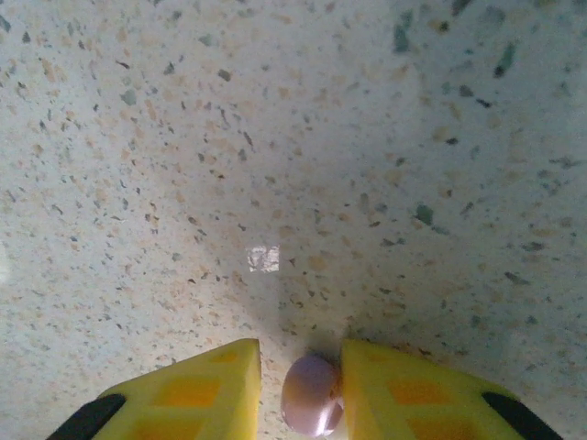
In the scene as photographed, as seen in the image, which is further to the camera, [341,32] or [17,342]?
[17,342]

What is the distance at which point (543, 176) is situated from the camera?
0.058m

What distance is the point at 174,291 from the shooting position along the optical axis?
0.108 m

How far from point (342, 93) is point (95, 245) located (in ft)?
0.302

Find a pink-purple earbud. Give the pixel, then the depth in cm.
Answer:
(311,397), 8.7 cm

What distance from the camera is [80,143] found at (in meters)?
0.097

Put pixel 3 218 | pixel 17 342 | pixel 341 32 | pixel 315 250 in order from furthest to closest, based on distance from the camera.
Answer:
pixel 17 342 → pixel 3 218 → pixel 315 250 → pixel 341 32

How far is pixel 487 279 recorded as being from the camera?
6.9cm

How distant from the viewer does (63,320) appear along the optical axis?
14.3 centimetres

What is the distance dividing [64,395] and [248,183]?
0.554 ft

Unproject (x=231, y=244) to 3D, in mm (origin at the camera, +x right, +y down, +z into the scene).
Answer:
(-16, 5, 91)

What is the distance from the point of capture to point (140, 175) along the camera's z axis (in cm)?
9.3

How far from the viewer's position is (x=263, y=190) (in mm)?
80

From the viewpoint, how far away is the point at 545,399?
0.247 feet

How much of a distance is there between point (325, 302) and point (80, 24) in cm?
8.6

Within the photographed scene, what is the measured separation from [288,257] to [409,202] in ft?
0.103

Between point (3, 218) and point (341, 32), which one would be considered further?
point (3, 218)

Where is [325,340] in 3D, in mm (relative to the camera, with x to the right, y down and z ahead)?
(8, 30, 93)
